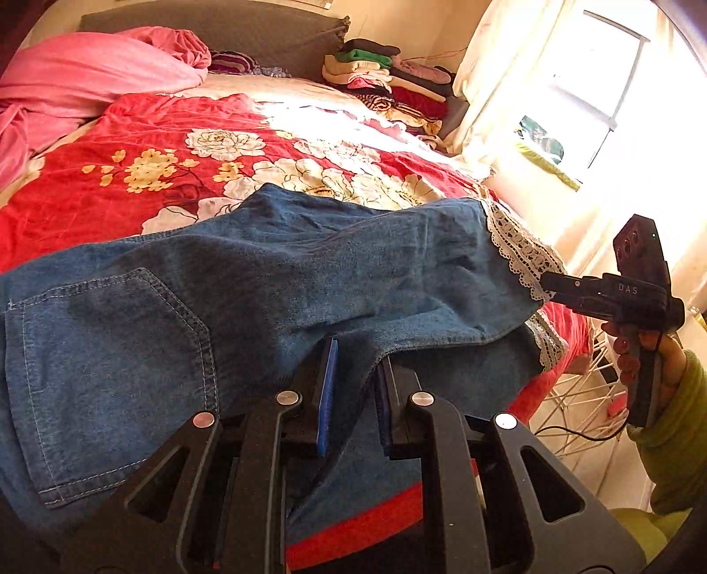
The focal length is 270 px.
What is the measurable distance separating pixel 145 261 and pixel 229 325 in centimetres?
6.1

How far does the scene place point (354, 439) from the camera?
0.416 ft

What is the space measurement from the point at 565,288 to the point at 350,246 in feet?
0.674

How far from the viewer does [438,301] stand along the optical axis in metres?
0.196

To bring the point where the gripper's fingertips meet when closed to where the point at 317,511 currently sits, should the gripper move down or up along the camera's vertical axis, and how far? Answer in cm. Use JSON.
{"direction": "down", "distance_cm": 7.4}

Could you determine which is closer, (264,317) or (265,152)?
(264,317)

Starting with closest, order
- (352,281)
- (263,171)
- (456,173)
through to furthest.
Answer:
1. (352,281)
2. (263,171)
3. (456,173)

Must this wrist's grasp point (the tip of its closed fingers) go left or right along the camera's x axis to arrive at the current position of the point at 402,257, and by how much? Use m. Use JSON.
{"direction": "right", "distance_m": 0.036}

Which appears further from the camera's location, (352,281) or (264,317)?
(352,281)

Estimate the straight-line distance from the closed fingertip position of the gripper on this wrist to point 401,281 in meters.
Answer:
0.074

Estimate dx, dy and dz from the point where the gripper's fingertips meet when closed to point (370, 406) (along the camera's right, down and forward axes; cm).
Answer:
(1.0, 3.2, 0.4)

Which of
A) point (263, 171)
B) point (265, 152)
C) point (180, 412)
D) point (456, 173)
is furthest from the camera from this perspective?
point (456, 173)

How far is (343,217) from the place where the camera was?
22.6 centimetres

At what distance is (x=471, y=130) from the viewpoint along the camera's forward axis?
147.9cm

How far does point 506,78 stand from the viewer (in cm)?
116.2

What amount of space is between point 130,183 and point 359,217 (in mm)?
237

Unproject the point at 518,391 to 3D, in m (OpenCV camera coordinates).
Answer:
(0.144, 0.096, 0.192)

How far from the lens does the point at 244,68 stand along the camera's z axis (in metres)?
1.207

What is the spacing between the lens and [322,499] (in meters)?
0.099

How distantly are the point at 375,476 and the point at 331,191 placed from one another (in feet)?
0.892

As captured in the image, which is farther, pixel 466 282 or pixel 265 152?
pixel 265 152

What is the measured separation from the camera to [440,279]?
0.206m

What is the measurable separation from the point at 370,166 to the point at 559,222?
1502 millimetres

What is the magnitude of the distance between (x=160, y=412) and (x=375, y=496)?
0.380 feet

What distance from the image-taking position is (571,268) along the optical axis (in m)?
1.178

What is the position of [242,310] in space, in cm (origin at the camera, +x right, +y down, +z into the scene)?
(-5.3, 1.4, 12.2)

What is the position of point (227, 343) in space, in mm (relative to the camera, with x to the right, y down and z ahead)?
(-59, 30, 117)
